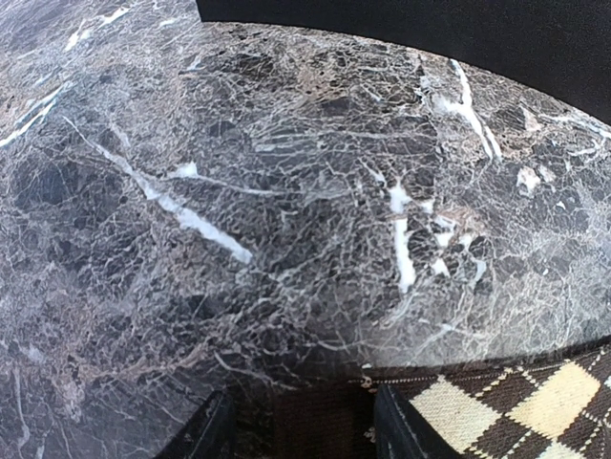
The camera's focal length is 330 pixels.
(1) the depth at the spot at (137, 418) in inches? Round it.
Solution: 4
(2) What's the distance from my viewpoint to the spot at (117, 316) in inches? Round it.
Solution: 4
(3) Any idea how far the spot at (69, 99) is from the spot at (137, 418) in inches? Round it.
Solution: 6
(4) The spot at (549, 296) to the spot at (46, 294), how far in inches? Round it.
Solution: 8
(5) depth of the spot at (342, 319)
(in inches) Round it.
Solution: 4
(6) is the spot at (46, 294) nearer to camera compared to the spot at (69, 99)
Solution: Yep.
